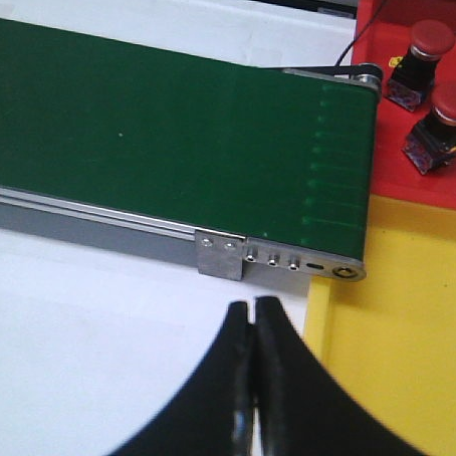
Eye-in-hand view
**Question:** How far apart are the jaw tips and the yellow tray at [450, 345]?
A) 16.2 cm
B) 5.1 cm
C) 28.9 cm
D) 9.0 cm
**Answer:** C

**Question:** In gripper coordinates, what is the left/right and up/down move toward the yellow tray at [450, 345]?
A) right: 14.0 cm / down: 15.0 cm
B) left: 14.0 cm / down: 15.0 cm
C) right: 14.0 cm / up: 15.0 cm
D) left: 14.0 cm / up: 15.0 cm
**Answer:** A

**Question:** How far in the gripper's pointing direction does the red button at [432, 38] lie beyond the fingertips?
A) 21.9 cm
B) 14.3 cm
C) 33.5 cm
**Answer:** C

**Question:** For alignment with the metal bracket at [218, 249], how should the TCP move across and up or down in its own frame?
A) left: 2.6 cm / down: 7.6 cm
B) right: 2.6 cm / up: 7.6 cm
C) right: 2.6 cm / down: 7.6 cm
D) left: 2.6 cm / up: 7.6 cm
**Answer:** A

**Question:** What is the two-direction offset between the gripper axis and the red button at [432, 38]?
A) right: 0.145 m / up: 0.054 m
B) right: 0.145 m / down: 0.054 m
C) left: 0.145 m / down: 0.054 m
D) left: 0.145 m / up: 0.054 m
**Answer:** A

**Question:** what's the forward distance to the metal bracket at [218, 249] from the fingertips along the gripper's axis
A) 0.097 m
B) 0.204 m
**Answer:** B

